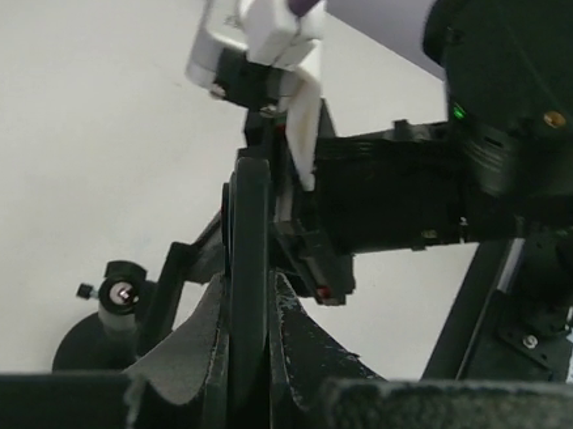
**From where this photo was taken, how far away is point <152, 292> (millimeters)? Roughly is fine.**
299

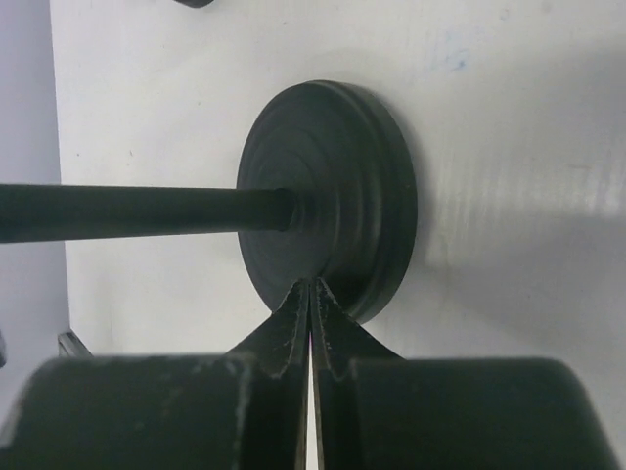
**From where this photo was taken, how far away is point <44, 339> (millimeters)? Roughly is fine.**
656

